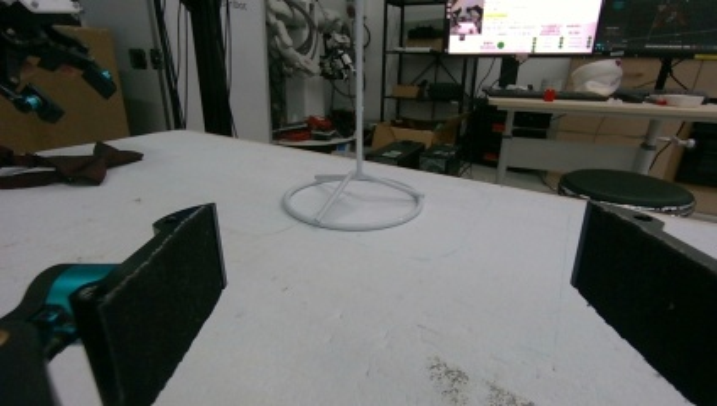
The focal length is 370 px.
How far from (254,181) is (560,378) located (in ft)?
1.121

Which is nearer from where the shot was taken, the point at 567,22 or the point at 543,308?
the point at 543,308

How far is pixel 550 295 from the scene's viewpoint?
22.6cm

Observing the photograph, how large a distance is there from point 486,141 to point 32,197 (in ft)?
9.583

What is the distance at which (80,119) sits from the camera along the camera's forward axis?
5.693ft

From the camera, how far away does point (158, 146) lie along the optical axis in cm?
56.7

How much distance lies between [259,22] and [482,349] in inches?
107.25

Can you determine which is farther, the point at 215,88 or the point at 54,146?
the point at 54,146

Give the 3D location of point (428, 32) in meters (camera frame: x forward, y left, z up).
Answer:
(3.139, -0.600, 1.450)

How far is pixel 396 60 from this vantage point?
3.545m

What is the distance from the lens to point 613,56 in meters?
1.511

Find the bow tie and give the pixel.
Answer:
(71, 166)

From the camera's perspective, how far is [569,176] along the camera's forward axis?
109.9cm

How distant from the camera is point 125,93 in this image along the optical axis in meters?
2.283

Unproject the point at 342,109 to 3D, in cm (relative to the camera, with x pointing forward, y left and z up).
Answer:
(380.0, 16.7, 96.1)

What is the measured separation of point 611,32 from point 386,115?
2.297 metres

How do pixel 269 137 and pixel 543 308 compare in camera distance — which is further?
pixel 269 137

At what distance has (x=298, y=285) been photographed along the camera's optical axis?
0.231 metres
